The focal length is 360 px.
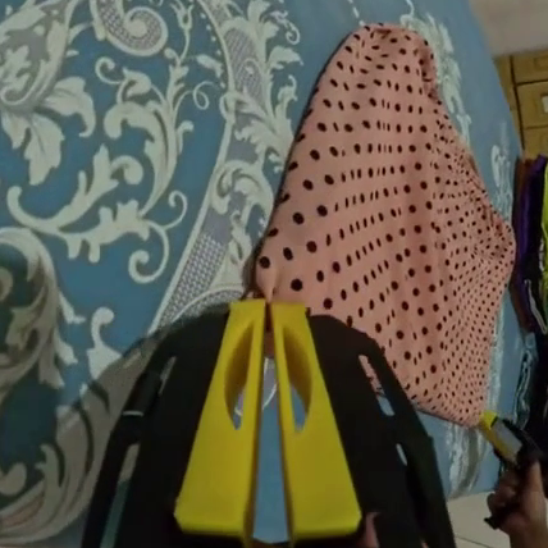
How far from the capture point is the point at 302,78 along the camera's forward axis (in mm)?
265

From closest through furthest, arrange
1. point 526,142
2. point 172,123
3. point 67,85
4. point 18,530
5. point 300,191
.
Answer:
point 18,530 → point 67,85 → point 172,123 → point 300,191 → point 526,142

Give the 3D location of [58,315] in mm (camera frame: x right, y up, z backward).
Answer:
(-95, -16, -142)

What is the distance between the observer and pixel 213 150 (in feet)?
0.676

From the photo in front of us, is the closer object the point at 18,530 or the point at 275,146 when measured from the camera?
the point at 18,530

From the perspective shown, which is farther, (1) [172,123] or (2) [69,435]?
(1) [172,123]

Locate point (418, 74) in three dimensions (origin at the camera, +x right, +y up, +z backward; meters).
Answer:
(0.147, 0.208, -0.328)

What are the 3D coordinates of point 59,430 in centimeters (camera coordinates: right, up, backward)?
(-9.7, -6.8, -13.4)

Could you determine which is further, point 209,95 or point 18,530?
point 209,95

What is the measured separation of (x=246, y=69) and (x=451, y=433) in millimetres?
562

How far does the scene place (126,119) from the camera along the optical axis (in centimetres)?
16.9

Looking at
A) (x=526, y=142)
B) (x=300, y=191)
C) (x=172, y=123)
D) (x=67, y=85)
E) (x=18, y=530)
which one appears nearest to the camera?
(x=18, y=530)

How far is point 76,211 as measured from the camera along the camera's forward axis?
0.494 ft

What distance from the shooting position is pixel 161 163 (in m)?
0.183

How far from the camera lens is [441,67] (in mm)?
480

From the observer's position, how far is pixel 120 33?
0.164 meters

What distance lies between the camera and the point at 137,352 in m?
0.168

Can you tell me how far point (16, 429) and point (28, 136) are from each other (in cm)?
12.9

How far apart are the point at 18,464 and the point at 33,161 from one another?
0.133m

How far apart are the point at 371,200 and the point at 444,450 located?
41.8 centimetres

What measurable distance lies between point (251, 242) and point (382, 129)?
0.547 ft

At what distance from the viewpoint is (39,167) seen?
13.8cm
